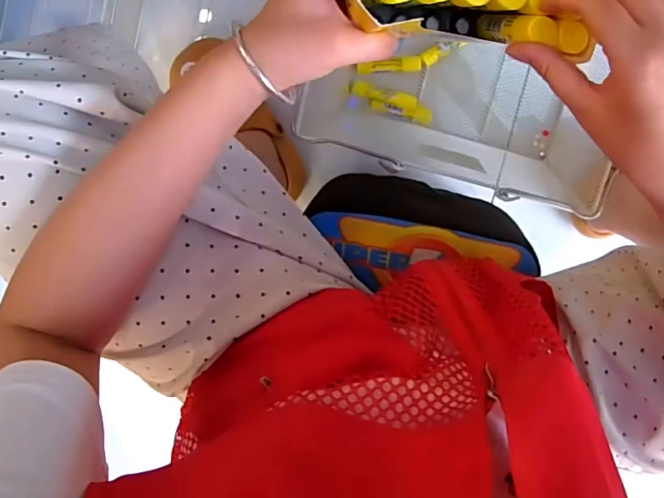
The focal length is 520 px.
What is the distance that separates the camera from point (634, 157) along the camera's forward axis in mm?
207

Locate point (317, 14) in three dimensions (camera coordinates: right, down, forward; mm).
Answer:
(-10, -127, 260)

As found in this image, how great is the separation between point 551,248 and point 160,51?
600 mm

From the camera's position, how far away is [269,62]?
27.4 cm

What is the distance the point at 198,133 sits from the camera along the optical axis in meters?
0.289

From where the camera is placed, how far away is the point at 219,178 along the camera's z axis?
0.418 m

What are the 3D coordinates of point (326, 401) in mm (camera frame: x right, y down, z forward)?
(-4, 85, 280)

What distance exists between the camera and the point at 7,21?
2.185 ft

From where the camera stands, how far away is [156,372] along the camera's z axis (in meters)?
0.388

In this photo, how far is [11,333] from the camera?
0.288 metres

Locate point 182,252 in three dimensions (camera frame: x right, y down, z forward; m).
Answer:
(-0.112, 0.003, 0.374)

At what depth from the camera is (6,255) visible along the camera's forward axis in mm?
317

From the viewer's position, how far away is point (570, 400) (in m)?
0.211

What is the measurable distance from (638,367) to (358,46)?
29.8cm
